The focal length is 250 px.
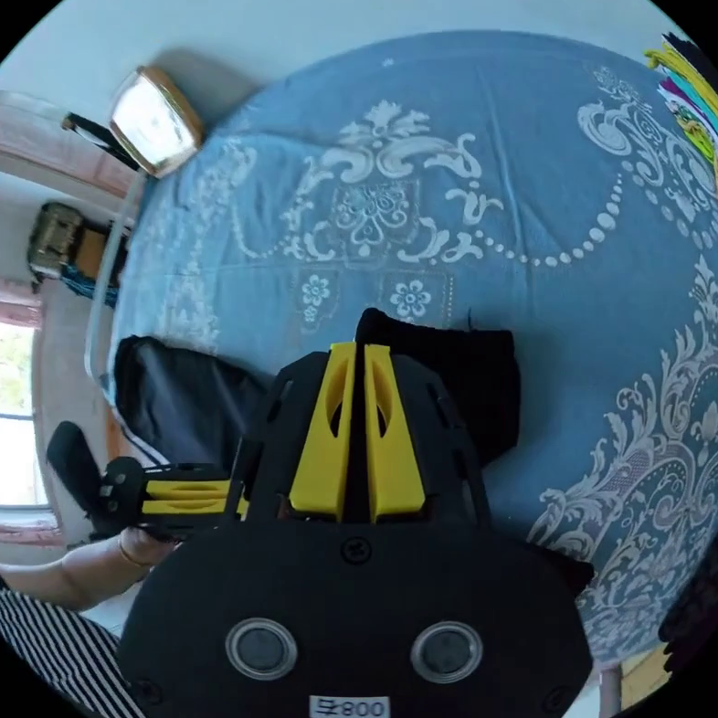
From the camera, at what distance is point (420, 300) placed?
22.5 centimetres

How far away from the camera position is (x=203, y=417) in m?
0.325

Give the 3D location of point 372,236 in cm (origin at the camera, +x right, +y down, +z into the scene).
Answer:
(1.4, -13.0, 25.3)

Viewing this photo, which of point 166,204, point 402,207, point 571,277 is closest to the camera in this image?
point 571,277

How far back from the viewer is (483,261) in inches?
7.85

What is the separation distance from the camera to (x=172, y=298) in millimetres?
471

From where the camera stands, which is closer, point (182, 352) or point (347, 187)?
point (347, 187)

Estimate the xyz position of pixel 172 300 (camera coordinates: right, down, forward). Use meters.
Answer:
(-0.415, -0.127, 0.471)

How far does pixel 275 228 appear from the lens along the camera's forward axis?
1.065 ft

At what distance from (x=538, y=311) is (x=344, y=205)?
0.237 metres

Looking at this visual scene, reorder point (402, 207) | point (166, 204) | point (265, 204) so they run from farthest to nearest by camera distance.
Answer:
1. point (166, 204)
2. point (265, 204)
3. point (402, 207)

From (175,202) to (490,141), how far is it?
78.3cm

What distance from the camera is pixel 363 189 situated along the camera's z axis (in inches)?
10.29

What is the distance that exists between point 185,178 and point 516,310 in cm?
87.2

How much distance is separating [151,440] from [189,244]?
1.413ft

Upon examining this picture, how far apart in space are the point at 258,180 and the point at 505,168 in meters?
0.384

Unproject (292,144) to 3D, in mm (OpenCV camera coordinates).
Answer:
(-110, -352, 325)

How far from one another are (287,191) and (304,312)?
20.1 cm

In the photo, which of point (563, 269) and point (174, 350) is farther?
point (174, 350)

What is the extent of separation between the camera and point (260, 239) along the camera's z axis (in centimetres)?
33.8

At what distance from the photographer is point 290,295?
30.0 cm

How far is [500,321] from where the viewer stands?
0.628 feet

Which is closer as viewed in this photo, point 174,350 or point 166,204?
point 174,350
